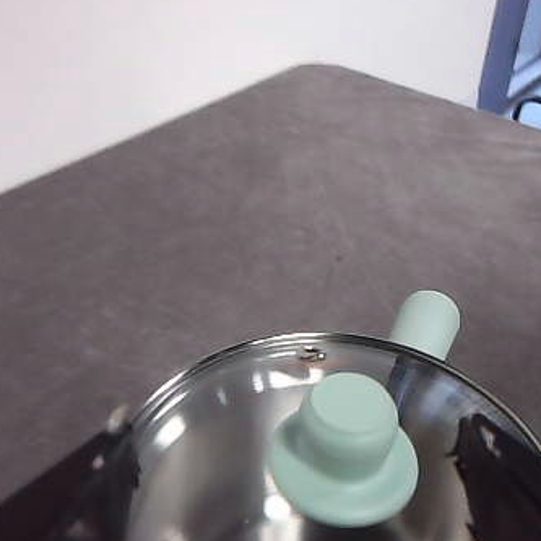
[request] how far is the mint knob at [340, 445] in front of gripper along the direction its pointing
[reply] 76 mm
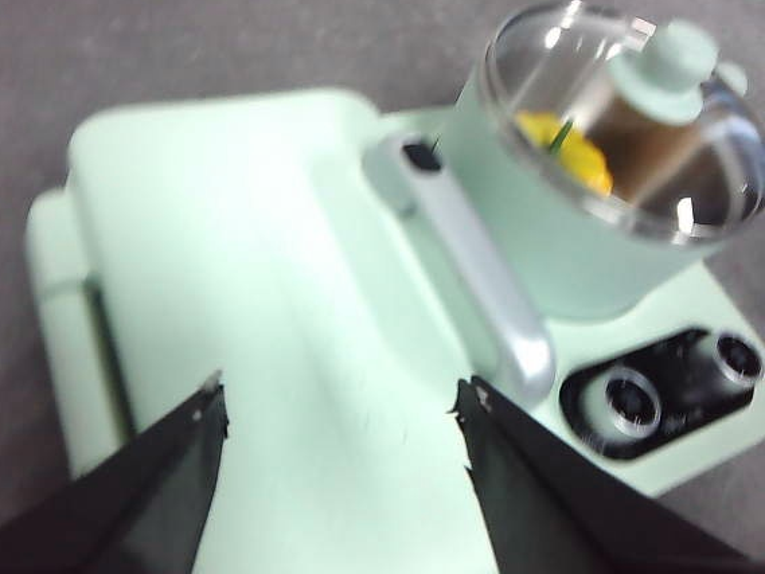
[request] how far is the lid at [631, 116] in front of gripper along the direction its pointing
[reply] 190 mm
